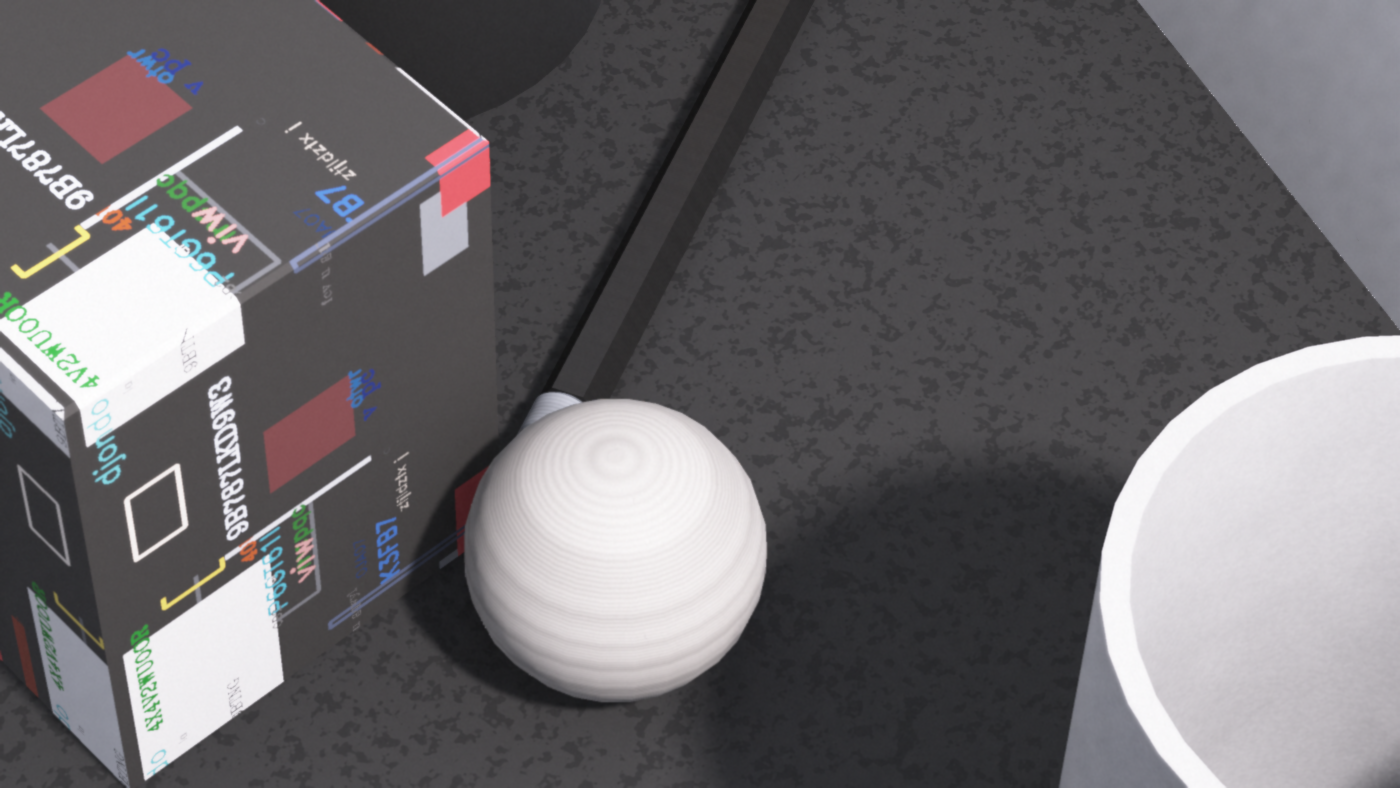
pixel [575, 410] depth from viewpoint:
18.7 inches
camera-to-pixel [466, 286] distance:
18.2 inches
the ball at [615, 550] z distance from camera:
18.1 inches
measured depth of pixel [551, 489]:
18.3 inches
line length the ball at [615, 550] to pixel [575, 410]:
0.9 inches
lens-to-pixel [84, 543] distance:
17.1 inches
